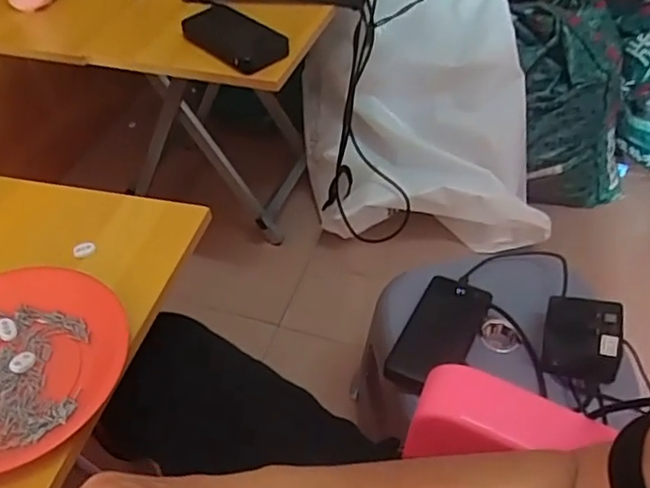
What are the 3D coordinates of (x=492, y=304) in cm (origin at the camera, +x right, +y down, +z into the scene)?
(19.0, 7.2, 72.4)

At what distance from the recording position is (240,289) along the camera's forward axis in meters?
1.183

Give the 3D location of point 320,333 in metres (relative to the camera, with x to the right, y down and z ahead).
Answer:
(-0.011, 0.164, 1.099)

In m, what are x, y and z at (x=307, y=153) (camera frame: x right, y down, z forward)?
(-0.041, -0.180, 1.255)

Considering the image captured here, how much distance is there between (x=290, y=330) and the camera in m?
1.100

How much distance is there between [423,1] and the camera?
3.370 ft

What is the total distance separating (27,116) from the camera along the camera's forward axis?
1107 mm

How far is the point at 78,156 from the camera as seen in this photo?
120.3 centimetres

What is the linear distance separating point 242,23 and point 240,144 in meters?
0.505

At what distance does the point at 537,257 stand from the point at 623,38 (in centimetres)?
56.5

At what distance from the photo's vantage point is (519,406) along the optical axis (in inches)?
17.31

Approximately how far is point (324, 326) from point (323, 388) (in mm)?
119

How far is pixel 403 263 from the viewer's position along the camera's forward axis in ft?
3.952

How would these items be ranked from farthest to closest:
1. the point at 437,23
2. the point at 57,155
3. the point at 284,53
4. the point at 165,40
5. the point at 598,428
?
the point at 57,155
the point at 437,23
the point at 165,40
the point at 284,53
the point at 598,428

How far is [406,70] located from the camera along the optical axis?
108.8cm

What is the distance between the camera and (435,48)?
42.05 inches

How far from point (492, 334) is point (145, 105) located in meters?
0.733

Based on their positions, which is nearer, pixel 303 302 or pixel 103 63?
pixel 103 63

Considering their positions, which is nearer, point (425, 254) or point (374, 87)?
point (374, 87)

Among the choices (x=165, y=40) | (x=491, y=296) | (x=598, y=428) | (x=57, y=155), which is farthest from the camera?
(x=57, y=155)

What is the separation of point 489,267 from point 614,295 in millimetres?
496

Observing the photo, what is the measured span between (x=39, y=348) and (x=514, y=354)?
507 millimetres

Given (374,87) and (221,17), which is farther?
(374,87)
